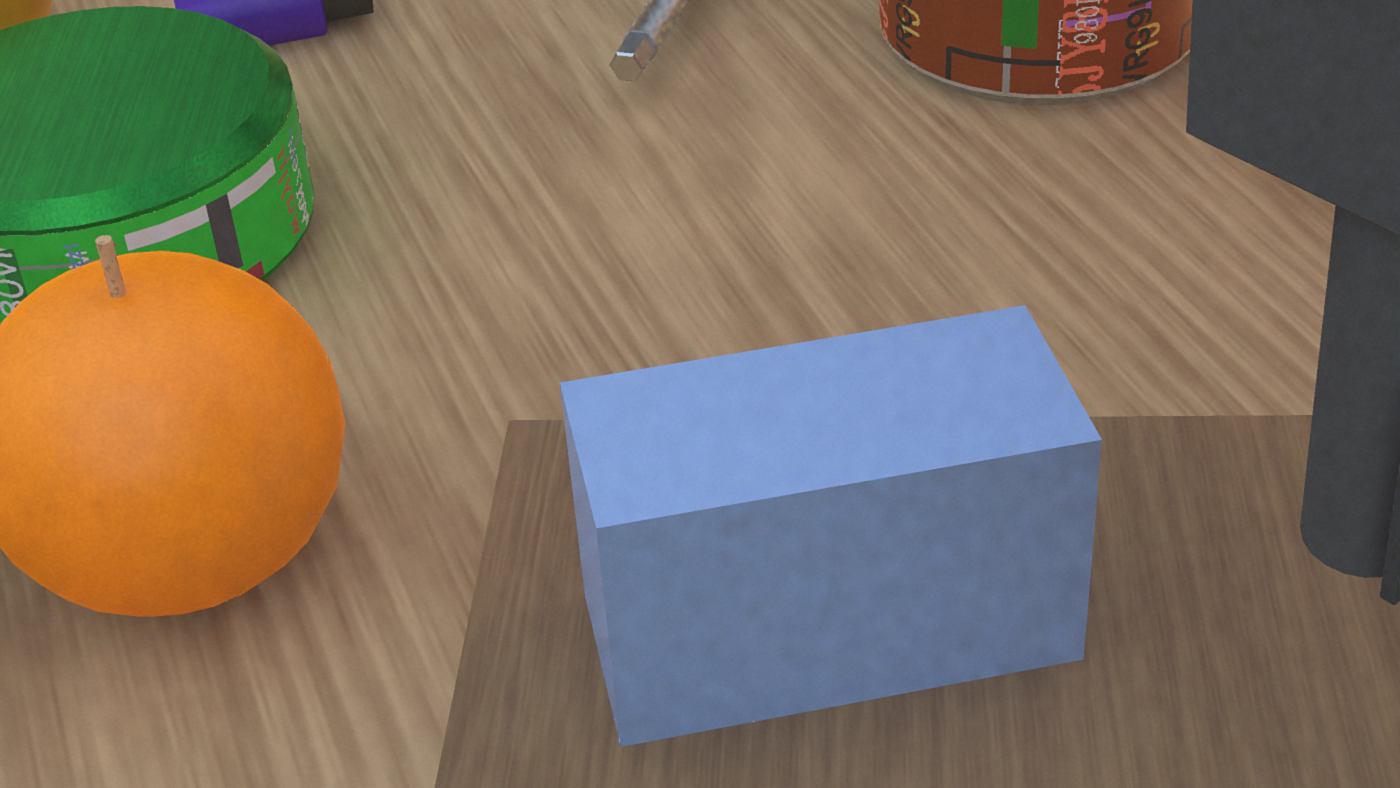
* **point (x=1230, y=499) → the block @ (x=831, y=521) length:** 9.2 cm.
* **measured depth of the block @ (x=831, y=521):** 30.4 cm.
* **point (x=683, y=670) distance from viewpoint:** 31.6 cm.
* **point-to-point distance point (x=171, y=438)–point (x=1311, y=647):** 18.0 cm.
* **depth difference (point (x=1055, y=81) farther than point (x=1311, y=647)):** 12.8 cm.
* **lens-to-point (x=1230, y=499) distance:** 36.0 cm.
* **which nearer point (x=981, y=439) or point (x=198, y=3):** Point (x=981, y=439).
